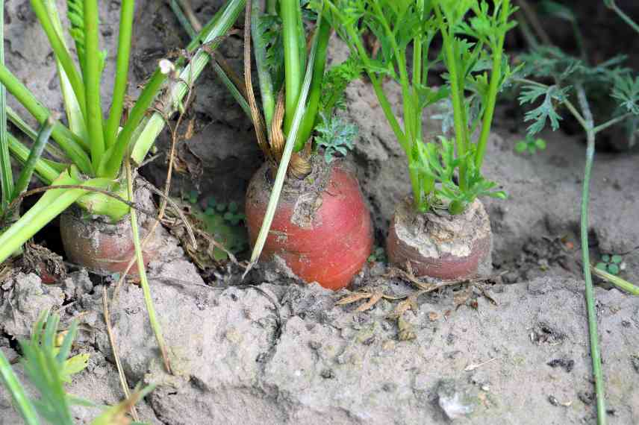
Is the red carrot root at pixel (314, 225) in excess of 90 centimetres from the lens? No
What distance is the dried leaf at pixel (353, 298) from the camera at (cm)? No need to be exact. Around 35 centimetres
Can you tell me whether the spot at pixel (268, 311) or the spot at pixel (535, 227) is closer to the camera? The spot at pixel (268, 311)
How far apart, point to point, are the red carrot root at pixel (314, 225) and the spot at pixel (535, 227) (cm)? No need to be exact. Around 10 centimetres
